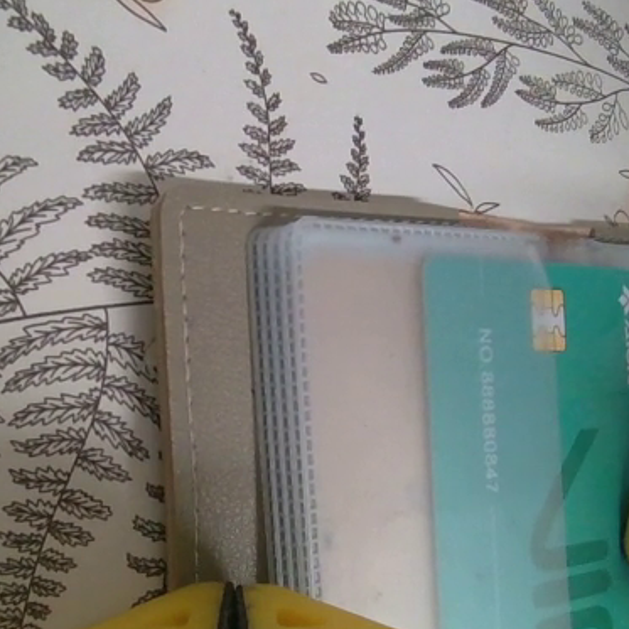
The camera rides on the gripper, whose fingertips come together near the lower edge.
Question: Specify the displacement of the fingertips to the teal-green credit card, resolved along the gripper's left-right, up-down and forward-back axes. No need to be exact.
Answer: right 2 inches, up 1 inch and forward 1 inch

